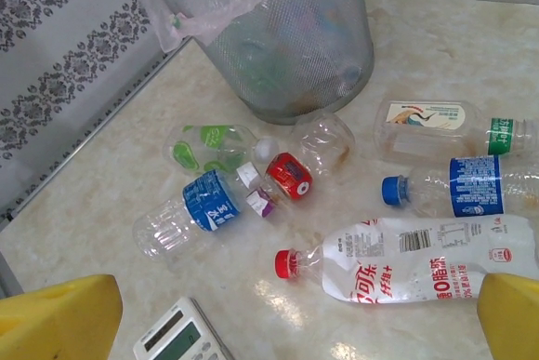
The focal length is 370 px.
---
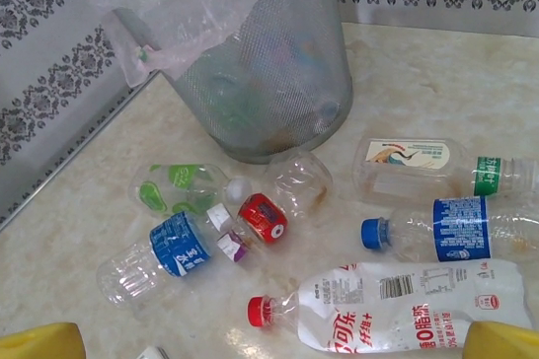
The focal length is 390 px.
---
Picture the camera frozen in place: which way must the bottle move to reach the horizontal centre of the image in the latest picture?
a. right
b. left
b
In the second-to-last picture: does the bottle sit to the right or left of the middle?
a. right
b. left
a
